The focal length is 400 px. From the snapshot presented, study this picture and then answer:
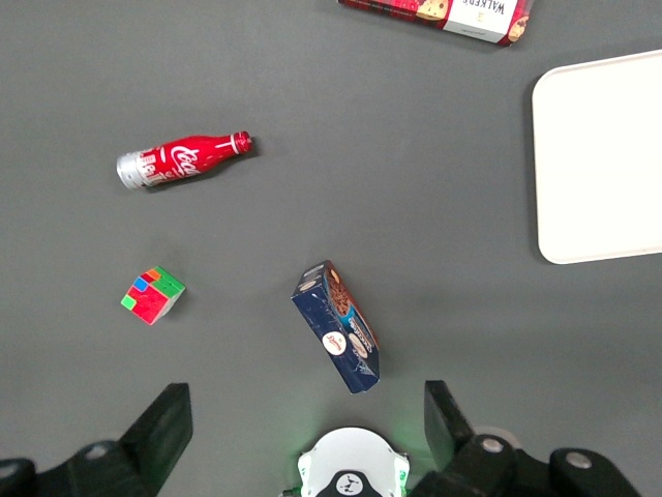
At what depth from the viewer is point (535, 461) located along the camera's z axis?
0.104 m

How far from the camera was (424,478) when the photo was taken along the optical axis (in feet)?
0.280

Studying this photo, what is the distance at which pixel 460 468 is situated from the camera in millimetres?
92

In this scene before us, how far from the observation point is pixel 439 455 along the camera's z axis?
127 millimetres

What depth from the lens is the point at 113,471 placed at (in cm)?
9.2

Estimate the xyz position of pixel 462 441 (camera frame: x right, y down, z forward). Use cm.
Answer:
(3.5, 5.1, 10.9)

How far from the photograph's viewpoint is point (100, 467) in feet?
0.314

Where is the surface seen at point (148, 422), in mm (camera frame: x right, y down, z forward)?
(-57, 52, 122)

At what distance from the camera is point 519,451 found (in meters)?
0.106

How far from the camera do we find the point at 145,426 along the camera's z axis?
0.393 feet

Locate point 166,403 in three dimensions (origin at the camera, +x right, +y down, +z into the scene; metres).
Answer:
(-0.056, 0.050, 0.133)

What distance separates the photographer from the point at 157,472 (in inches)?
4.86
